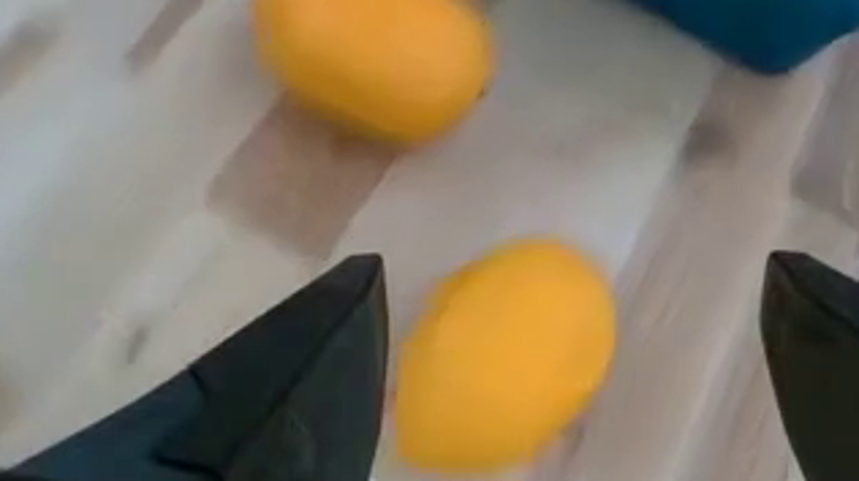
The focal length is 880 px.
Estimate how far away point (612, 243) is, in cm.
31.1
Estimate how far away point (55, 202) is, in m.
0.28
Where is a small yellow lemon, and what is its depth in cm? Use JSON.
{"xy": [504, 360], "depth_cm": 23.6}
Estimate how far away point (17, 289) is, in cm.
26.4
